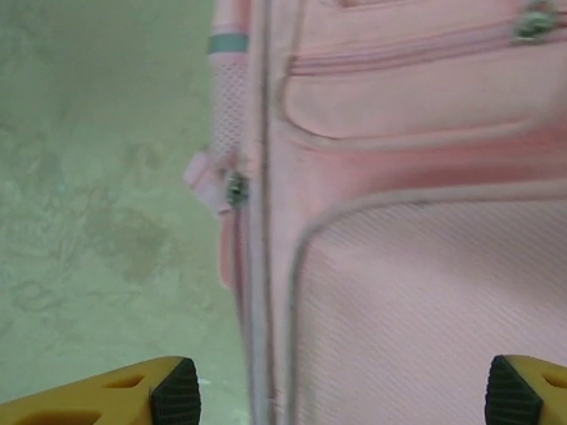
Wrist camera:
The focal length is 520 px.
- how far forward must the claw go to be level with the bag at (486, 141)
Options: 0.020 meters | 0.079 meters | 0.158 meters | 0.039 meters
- 0.079 meters
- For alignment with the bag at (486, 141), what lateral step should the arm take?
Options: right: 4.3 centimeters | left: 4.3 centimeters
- right: 4.3 centimeters
